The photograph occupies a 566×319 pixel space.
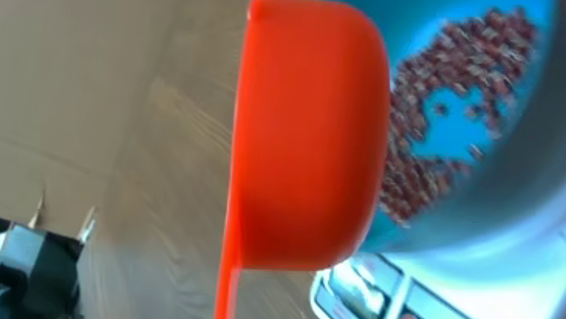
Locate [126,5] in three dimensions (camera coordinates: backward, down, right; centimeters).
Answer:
(-89.7, -27.6, -28.3)

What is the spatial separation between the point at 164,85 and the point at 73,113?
205 millimetres

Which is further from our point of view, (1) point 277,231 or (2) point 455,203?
(2) point 455,203

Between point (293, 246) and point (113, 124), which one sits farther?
point (113, 124)

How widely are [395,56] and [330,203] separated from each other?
234 mm

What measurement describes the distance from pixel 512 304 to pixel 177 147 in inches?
21.98

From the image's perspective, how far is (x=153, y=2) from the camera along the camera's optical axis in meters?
0.916

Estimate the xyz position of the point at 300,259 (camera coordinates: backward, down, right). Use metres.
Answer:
(-0.103, 0.021, 0.003)

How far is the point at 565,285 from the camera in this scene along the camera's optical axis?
216 millimetres

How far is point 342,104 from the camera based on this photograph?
0.095 meters

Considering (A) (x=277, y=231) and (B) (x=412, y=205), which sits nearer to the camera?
(A) (x=277, y=231)

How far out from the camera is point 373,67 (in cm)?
9.9

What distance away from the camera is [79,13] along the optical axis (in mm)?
872

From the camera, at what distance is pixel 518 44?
24.9cm

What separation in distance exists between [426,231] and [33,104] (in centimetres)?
89.0

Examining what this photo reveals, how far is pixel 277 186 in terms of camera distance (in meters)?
0.094

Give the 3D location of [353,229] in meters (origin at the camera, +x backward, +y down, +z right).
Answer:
(-0.100, 0.014, 0.014)

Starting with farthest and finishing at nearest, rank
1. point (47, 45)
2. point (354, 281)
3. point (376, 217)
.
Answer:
point (47, 45) > point (354, 281) > point (376, 217)

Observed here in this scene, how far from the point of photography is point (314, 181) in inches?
3.71

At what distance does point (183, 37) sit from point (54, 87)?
0.854 feet

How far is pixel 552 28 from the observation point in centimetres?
16.5

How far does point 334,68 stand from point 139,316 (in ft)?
1.985

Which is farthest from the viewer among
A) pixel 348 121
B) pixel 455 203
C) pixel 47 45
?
pixel 47 45
